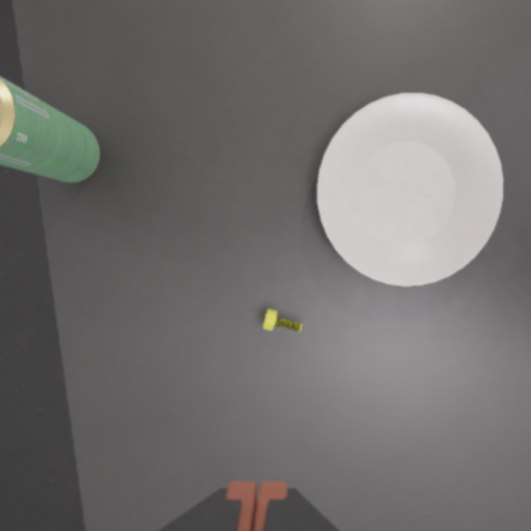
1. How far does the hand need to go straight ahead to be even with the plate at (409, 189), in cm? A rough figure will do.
31 centimeters forward.
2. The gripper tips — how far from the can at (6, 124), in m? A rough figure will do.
That's about 0.27 meters.
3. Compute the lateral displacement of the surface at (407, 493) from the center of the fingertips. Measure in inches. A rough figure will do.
Just about 5 inches right.
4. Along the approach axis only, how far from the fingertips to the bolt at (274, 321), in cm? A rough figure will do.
About 30 centimeters, forward only.
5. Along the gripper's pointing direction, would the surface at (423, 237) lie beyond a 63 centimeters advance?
No
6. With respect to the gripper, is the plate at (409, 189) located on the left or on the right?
Right, as far as I can tell.
